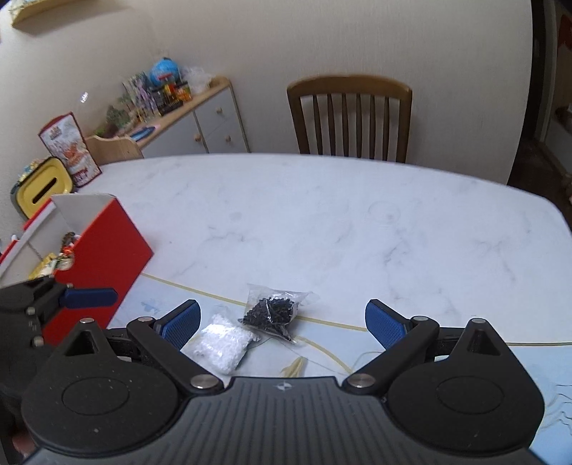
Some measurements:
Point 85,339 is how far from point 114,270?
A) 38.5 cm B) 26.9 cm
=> B
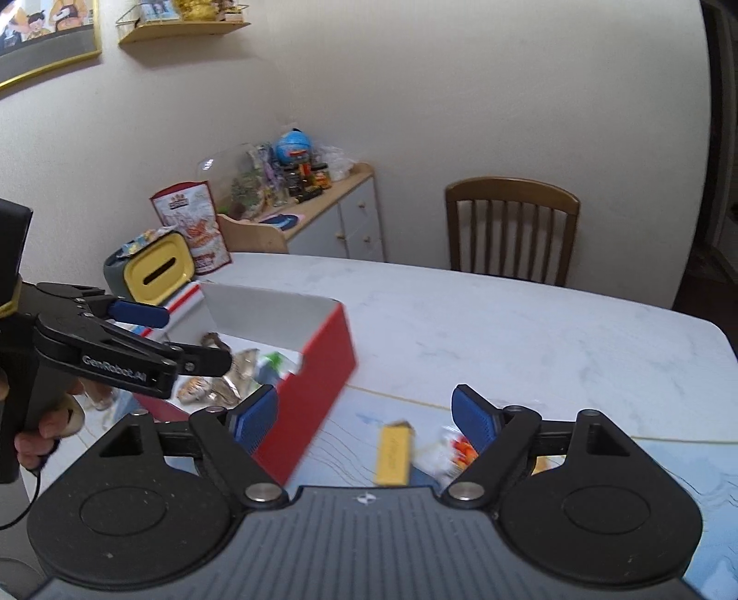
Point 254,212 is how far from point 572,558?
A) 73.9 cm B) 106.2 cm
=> B
